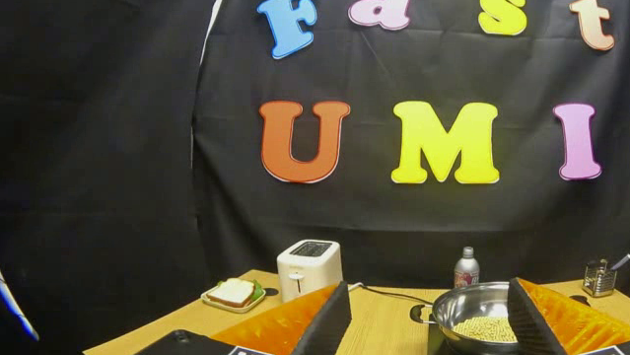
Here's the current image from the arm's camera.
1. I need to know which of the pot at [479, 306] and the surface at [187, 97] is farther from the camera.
the surface at [187, 97]
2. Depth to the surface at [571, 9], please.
approximately 73.7 centimetres
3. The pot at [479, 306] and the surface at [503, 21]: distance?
approximately 106.8 centimetres
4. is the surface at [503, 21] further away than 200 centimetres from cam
no
